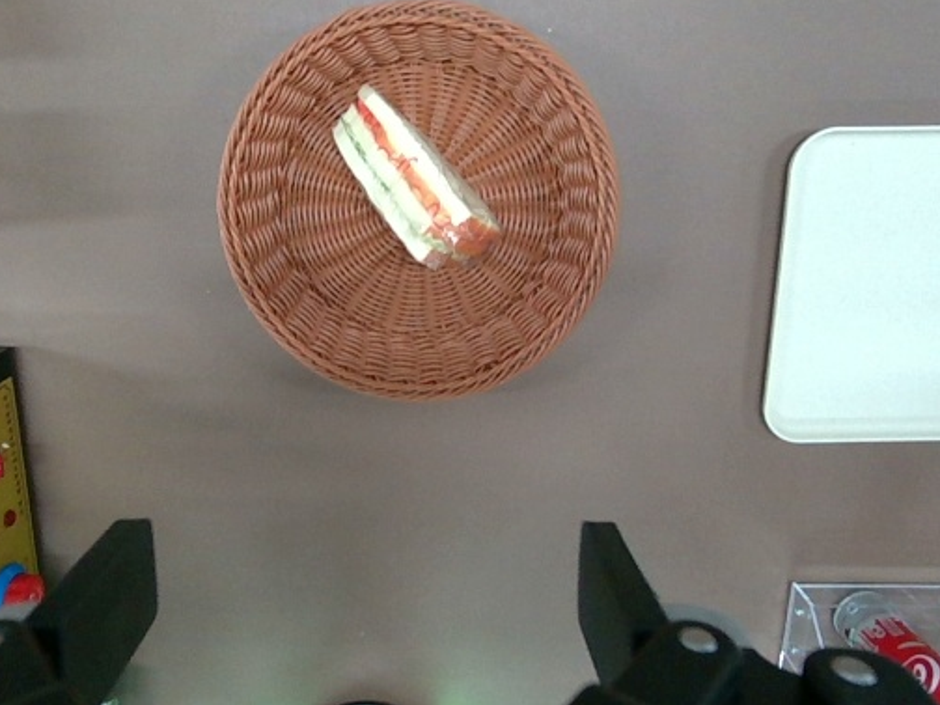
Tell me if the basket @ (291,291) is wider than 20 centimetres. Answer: yes
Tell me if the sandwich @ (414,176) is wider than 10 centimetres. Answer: no
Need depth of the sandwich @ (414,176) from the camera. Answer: about 47.3 centimetres
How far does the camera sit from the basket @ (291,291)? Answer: about 57.4 centimetres
